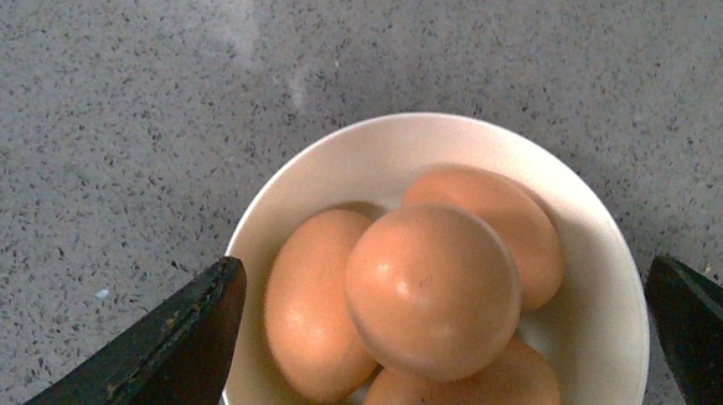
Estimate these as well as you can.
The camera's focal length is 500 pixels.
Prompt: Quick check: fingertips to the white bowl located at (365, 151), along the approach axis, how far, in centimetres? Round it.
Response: 6 centimetres.

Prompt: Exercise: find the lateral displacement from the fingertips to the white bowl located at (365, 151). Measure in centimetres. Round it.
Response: Left 2 centimetres.

